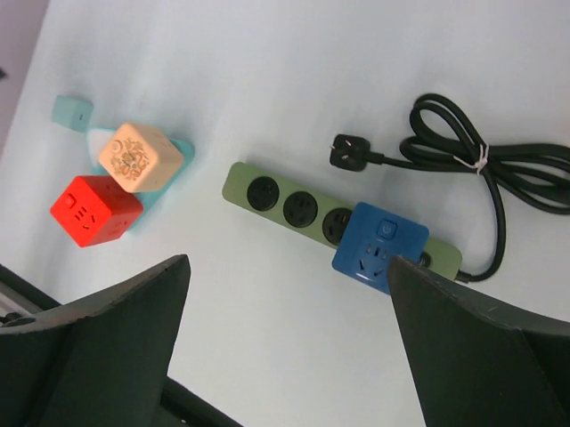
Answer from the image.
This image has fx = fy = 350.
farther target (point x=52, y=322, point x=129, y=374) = point x=129, y=374
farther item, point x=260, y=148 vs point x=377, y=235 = point x=260, y=148
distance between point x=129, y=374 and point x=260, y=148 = 32.6 centimetres
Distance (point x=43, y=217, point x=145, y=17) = 33.0 centimetres
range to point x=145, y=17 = 47.0 centimetres
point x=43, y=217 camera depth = 52.3 centimetres
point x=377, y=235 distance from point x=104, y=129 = 36.2 centimetres
